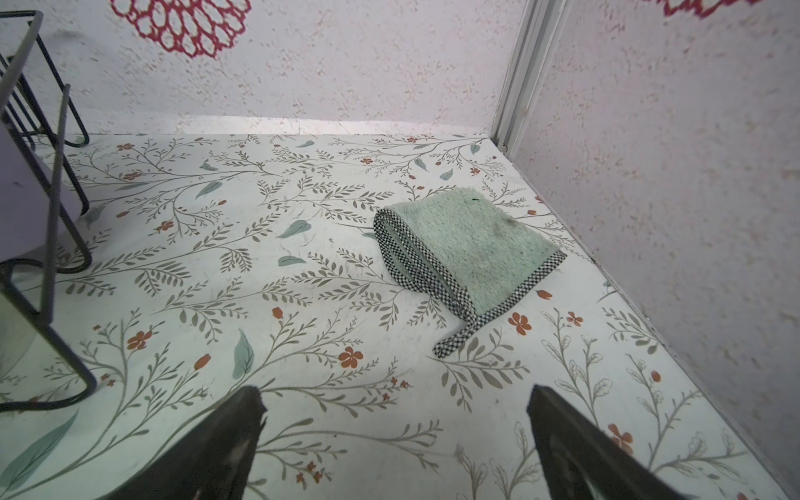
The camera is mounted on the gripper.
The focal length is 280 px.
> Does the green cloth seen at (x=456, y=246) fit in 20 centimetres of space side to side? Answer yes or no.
Yes.
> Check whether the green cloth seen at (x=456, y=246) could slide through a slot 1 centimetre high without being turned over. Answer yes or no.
No.
